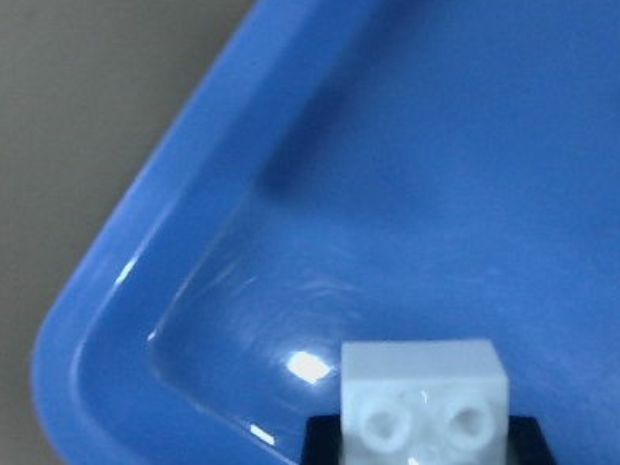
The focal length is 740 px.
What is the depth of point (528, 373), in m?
0.237
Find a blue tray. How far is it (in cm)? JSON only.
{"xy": [544, 104], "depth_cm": 22.8}
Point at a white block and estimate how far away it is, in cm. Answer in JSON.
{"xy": [425, 405], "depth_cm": 14.5}
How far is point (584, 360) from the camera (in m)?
0.236
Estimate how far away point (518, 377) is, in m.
0.237
